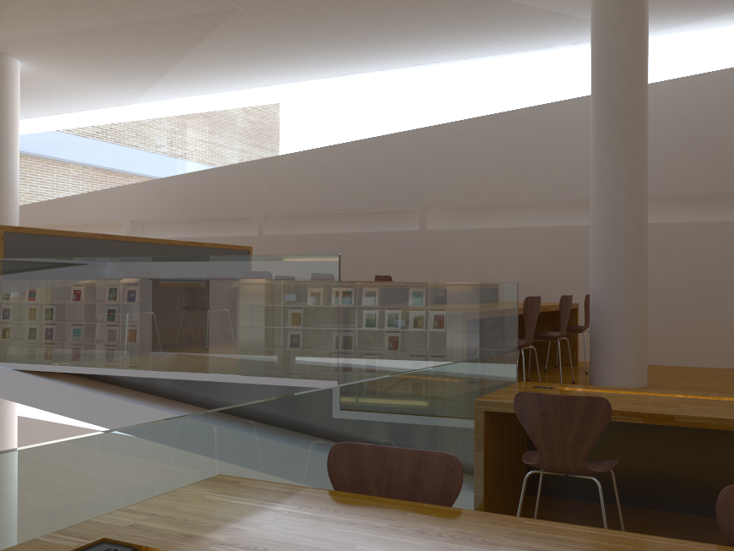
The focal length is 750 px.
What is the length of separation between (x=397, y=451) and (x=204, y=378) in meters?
3.15

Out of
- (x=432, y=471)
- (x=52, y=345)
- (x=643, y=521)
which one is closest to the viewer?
(x=432, y=471)

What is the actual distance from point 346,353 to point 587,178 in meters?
4.10

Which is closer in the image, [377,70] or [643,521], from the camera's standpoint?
[643,521]

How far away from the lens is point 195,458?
2.02 m

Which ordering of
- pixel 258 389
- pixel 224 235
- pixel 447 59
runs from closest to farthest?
1. pixel 258 389
2. pixel 447 59
3. pixel 224 235

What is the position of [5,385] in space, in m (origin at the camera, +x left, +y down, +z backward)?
(2.63, 0.80, -5.52)

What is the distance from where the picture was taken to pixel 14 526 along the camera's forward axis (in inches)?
62.1

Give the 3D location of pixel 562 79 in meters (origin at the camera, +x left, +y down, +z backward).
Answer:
(-2.05, -2.05, -7.79)

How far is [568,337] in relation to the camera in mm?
7079

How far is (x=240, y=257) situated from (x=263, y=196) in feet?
15.3

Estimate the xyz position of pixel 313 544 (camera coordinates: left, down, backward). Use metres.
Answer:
(0.11, 0.53, -1.48)

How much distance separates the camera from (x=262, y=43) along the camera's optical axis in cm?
800

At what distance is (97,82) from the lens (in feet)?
31.6

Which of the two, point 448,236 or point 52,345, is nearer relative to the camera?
point 52,345

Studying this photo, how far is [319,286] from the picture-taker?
15.1ft

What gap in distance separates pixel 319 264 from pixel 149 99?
258 inches

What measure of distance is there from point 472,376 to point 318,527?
2.08 metres

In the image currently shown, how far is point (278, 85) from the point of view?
30.7 feet

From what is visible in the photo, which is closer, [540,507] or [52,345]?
[540,507]

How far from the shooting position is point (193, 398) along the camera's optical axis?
5.22 meters

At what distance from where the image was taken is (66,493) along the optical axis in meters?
1.68

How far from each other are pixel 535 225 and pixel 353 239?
212 cm
